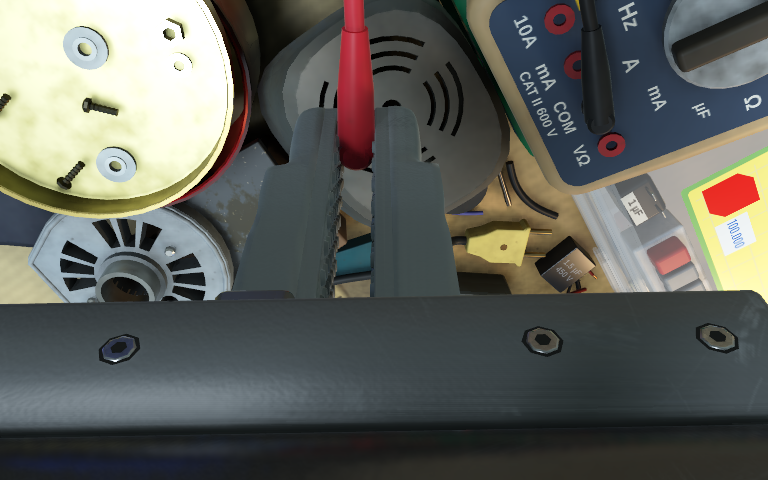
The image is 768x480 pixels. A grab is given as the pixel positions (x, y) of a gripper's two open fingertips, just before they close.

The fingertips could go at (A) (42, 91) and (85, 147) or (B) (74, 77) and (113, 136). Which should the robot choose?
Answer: B

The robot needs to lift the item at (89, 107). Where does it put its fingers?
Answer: [[99, 73], [107, 132]]

